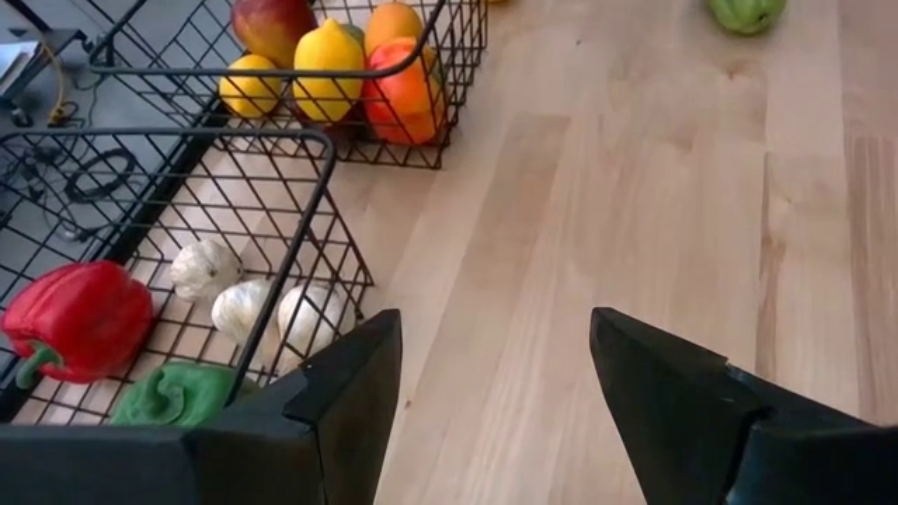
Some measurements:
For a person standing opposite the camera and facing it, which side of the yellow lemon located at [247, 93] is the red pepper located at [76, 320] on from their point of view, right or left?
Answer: Right.
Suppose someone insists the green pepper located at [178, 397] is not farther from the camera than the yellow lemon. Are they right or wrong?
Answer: Right.
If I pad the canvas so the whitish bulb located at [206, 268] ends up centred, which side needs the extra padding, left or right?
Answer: Left.
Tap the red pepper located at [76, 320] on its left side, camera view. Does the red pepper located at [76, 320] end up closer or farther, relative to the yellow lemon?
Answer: Closer.
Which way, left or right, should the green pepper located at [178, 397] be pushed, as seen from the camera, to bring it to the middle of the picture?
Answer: Right.
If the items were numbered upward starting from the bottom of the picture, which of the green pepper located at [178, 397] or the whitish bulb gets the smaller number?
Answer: The green pepper.
